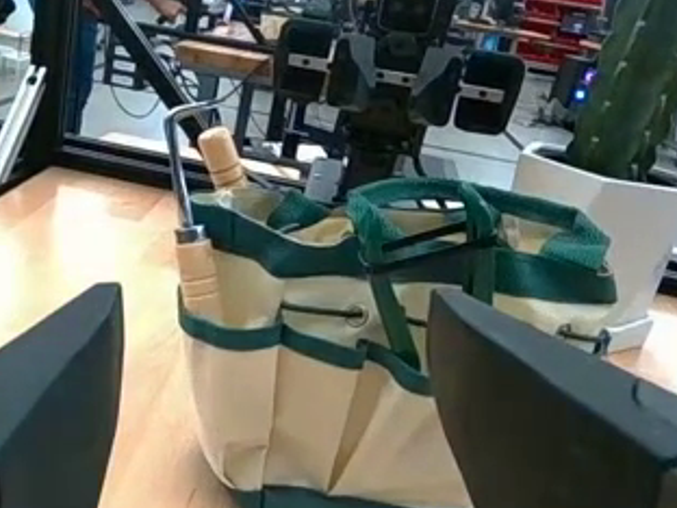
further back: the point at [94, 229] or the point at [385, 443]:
The point at [94, 229].
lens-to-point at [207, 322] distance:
11.9 inches.
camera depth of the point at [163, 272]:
22.2 inches.
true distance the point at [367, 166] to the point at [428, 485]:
16.4 inches.
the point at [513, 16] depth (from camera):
202.0 inches.
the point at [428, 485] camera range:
13.5 inches.
